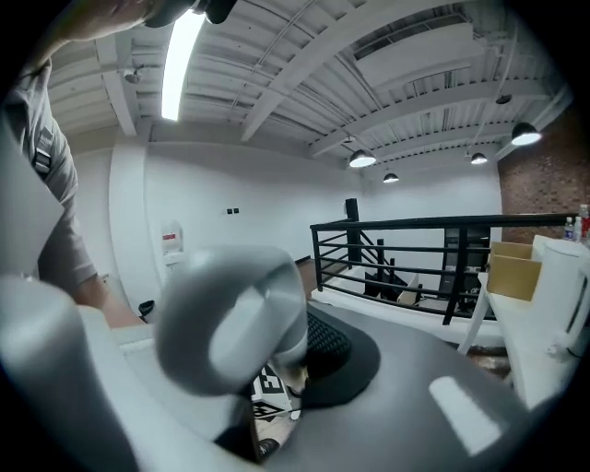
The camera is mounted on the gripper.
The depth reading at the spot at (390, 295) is 3.6m.
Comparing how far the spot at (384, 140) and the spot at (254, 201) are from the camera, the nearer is the spot at (254, 201).
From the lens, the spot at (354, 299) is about 1.4m away.
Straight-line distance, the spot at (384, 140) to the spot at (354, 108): 1.9m.
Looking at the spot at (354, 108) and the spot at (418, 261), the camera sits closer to the spot at (354, 108).
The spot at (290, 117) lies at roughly 2.2m from the camera.
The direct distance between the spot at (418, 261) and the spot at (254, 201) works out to 6.1m.
